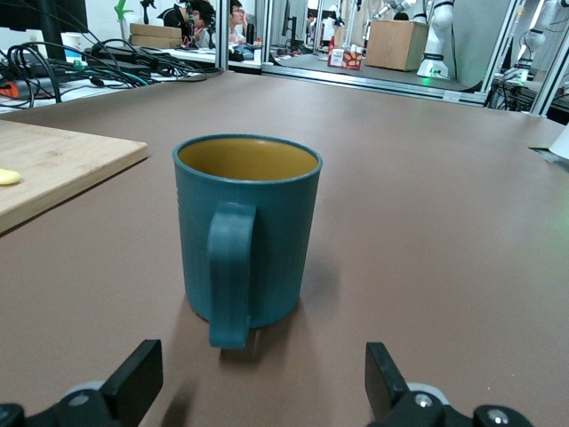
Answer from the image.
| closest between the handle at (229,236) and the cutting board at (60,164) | handle |
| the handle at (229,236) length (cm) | 7 |
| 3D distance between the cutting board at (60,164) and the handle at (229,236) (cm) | 30 |
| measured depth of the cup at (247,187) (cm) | 16 |
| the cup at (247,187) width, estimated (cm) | 7 |
